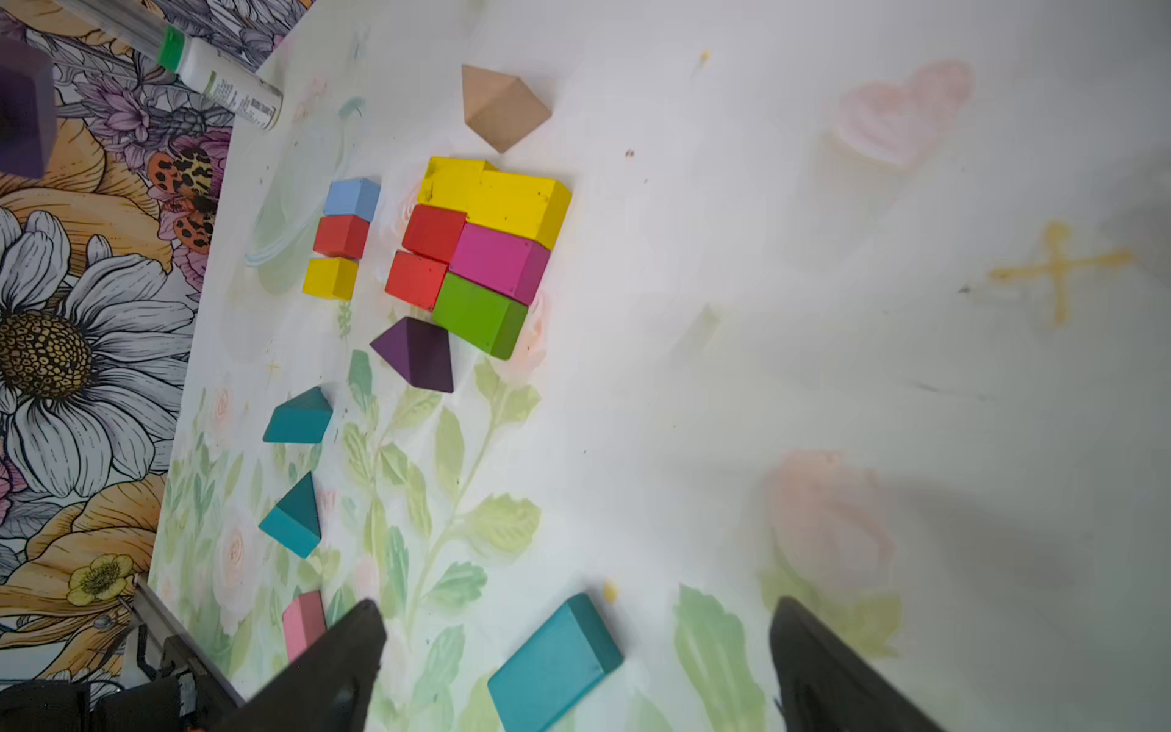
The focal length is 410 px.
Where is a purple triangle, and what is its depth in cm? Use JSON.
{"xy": [416, 355], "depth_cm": 24.2}
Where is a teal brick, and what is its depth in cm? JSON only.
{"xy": [550, 666], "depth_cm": 17.1}
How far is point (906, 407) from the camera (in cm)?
12.9
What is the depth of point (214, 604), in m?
0.430
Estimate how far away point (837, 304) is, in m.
0.144
